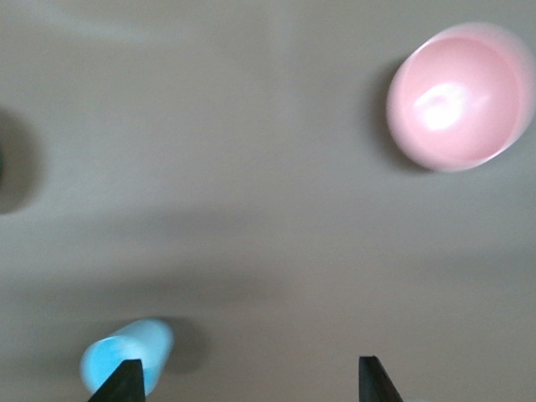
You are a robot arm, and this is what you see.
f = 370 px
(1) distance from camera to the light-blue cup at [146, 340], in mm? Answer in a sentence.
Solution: The range from the camera to the light-blue cup at [146, 340] is 404 mm.
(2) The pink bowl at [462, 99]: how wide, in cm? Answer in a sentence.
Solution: The pink bowl at [462, 99] has a width of 17.5 cm.
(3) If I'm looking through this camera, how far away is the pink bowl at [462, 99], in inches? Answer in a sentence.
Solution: The pink bowl at [462, 99] sits 15.9 in from the camera.
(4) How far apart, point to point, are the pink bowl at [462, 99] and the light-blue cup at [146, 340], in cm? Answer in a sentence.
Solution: A straight line from the pink bowl at [462, 99] to the light-blue cup at [146, 340] would be 44.2 cm long.
